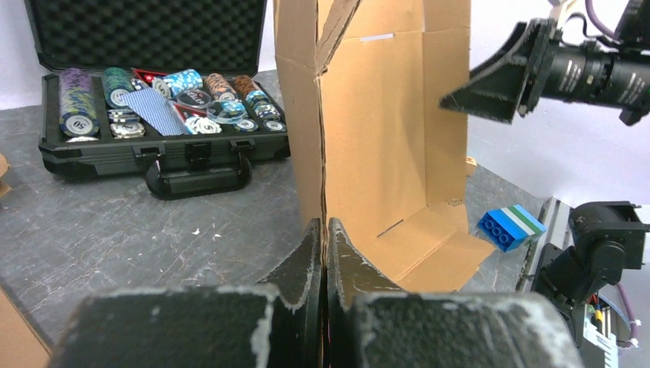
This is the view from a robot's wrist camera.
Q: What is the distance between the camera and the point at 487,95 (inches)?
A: around 14.0 inches
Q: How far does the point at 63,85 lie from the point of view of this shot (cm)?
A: around 44.1 centimetres
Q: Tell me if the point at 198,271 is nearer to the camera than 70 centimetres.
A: yes
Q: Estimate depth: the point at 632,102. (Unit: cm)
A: around 33.8 centimetres
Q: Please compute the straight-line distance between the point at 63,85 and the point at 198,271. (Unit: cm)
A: around 32.5 centimetres
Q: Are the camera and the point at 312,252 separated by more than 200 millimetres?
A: no
